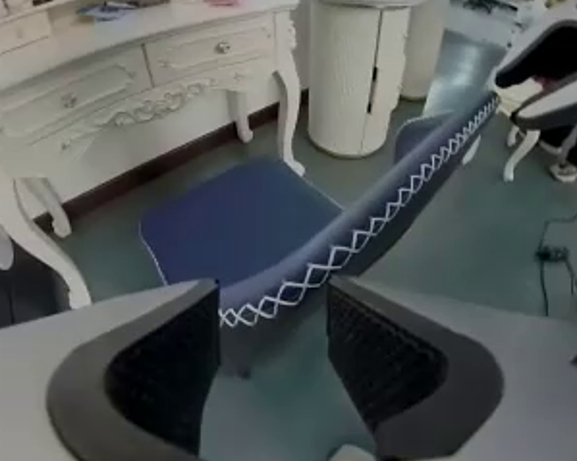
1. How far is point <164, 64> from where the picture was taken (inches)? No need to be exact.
Approx. 24 inches
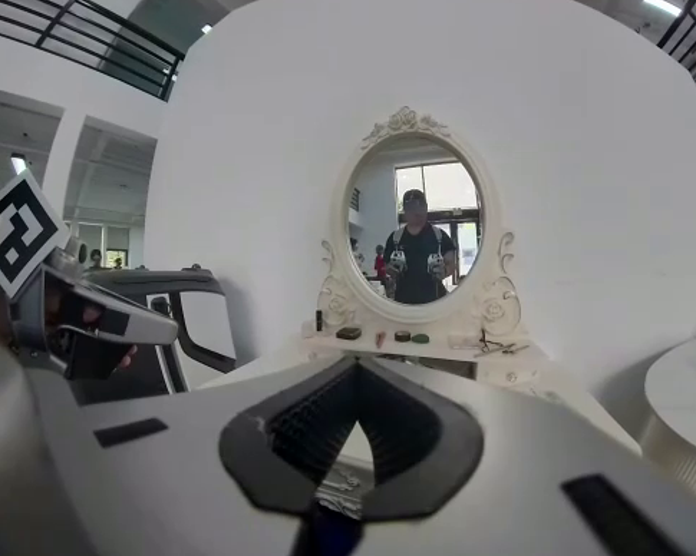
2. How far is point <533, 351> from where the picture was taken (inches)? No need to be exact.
Approx. 18 inches
